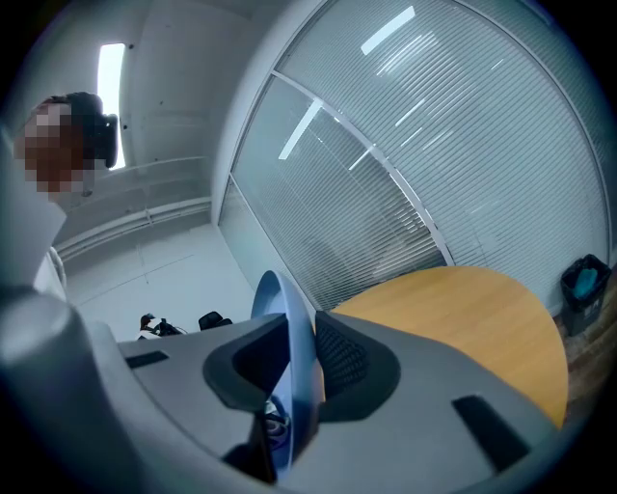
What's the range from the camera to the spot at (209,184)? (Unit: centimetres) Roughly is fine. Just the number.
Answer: 194
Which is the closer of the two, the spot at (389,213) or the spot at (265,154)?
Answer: spot at (389,213)
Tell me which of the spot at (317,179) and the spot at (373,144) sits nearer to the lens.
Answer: spot at (373,144)
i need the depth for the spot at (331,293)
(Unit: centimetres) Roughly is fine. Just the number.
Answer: 111
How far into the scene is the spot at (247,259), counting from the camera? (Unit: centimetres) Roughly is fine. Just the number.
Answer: 185
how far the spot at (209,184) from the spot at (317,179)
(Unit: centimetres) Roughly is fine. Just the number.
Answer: 201
